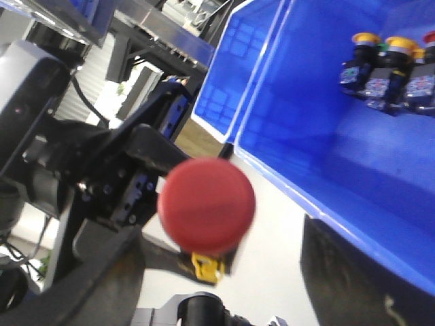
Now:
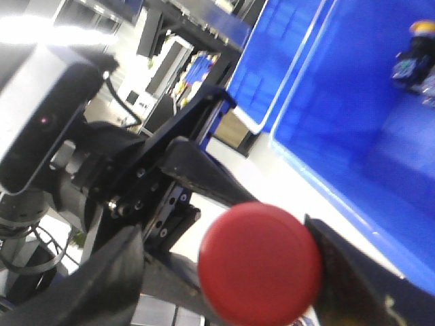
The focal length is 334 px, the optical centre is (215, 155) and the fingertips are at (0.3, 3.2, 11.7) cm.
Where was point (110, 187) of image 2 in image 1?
[80, 171]
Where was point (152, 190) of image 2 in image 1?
[120, 176]
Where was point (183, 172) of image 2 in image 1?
[146, 153]
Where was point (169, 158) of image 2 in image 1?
[133, 142]
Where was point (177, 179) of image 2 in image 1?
[140, 161]
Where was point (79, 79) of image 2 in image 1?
[48, 72]
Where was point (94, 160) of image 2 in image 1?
[64, 147]
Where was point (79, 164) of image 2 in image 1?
[50, 154]
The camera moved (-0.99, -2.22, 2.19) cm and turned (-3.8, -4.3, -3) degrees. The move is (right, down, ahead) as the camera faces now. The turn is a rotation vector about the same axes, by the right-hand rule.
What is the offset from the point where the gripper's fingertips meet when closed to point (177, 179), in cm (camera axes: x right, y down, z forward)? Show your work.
Same point in image 1: (140, 161)
Lens distortion: small
With the camera's turn undone = (140, 161) rotated by (3.8, 4.3, 3) degrees = (166, 136)
Parallax in y = 136 - 179 = -43 px
Pixels from centre = 136 - 155 = -19 px
Depth = (focal length * move down - pixels from centre * move ahead) / parallax = (334 * (-2.22) - (-19) * 2.19) / (-43) = (-741.48 - (-41.61)) / (-43) = -699.87 / (-43) = 16.3 cm
Right of the camera = (x - centre x) * depth / focal length = (177 - 215) * 16.3 / 334 = -1.9 cm
Down from the camera = (y - centre y) * depth / focal length = (179 - 155) * 16.3 / 334 = 1.2 cm
Offset = (right, down, depth) - fingertips = (-1.9, 1.2, 16.3) - (0.3, 3.2, 11.7) = (-2.2, -2.0, 4.6) cm
Between the fingers? no
